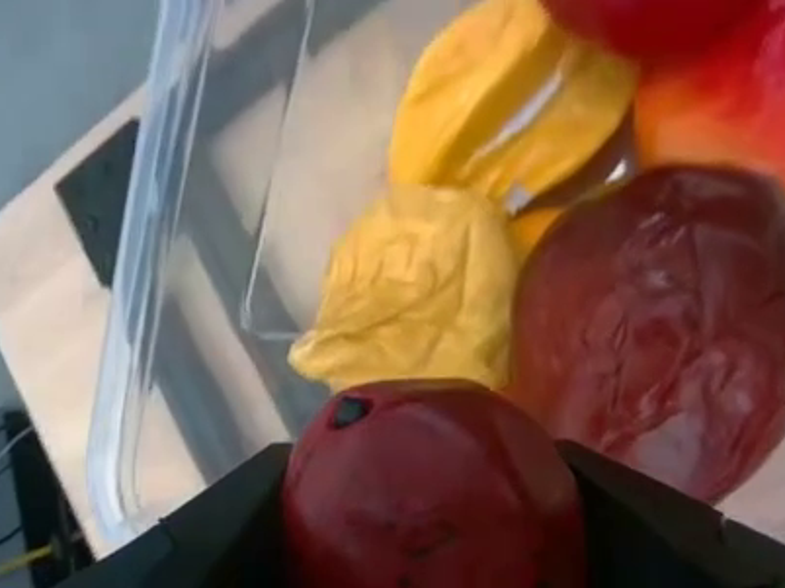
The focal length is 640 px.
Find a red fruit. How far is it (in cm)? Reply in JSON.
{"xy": [432, 508], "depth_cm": 7.9}
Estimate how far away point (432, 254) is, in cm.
17.8
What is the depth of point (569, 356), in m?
0.151
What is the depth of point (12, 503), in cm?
118.7
